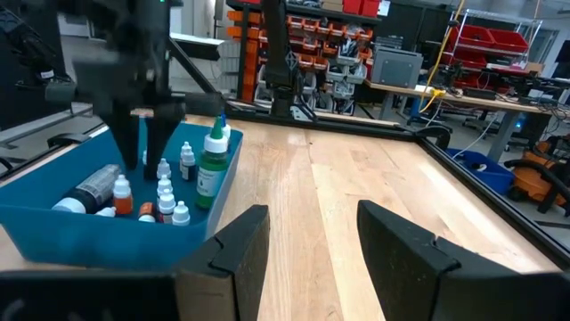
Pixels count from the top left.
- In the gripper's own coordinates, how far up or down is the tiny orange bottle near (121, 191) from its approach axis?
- Down by 8.5 cm
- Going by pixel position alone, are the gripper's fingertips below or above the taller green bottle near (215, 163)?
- Below
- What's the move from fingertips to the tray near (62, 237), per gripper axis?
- Left by 19.5 cm, down by 8.5 cm and forward by 10.2 cm
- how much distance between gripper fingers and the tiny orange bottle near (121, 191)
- Roughly 28.1 cm
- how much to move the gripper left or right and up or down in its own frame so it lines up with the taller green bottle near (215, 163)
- Left by 9.8 cm and down by 6.9 cm
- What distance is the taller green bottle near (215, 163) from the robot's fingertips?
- Roughly 26.0 cm
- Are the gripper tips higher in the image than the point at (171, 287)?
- Yes
